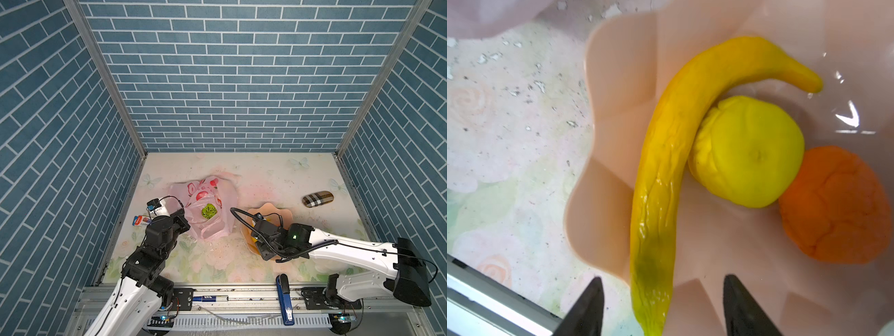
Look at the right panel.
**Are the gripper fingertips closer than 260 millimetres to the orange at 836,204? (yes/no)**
yes

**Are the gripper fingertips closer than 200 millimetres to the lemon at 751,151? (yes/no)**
yes

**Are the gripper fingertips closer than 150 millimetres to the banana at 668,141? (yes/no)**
yes

